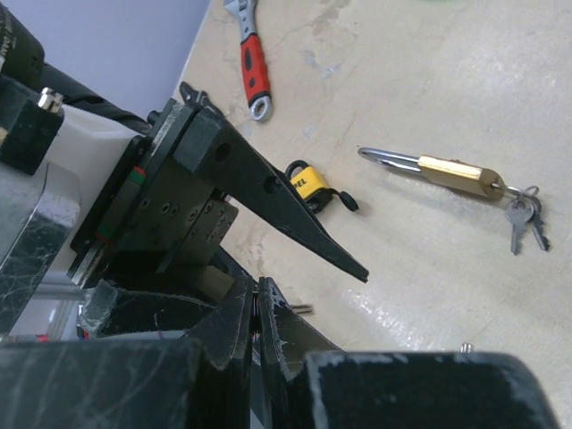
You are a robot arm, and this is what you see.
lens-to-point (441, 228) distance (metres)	0.33
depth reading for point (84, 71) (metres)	0.63
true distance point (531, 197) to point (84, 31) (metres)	0.66
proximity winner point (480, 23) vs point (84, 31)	point (480, 23)
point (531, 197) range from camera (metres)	0.28
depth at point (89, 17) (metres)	0.60
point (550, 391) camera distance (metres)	0.26
